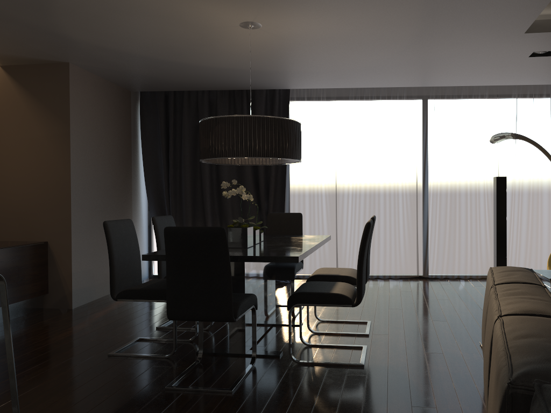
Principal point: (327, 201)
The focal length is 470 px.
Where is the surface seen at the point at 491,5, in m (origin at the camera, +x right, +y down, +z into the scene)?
(1.18, -1.41, 3.40)

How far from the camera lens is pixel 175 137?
6.36 meters

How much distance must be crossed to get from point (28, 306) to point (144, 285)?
200cm

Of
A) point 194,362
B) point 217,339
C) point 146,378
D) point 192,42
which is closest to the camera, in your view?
point 146,378

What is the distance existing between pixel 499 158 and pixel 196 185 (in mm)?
4086

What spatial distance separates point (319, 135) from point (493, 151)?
92.8 inches

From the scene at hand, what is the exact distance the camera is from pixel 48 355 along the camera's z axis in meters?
3.41

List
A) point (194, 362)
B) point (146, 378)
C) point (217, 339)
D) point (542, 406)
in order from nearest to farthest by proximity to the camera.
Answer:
point (542, 406), point (146, 378), point (194, 362), point (217, 339)

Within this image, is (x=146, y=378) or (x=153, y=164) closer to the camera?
(x=146, y=378)

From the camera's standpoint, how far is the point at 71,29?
12.6ft

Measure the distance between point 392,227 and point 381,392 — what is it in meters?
3.84

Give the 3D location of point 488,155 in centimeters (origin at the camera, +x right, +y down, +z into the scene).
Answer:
(216, -62, 637)

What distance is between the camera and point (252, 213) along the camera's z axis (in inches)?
250

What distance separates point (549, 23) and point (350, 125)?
2912 mm

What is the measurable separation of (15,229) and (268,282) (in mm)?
2880

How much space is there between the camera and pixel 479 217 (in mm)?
6425

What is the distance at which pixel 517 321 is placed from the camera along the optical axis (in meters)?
1.73

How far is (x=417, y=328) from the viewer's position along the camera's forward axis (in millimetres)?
4050

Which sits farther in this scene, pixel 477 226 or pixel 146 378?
pixel 477 226

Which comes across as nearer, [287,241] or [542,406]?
[542,406]

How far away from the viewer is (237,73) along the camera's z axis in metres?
5.26

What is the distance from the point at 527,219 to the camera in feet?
20.8

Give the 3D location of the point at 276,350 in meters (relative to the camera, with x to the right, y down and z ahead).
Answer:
(-0.38, 1.10, 3.48)
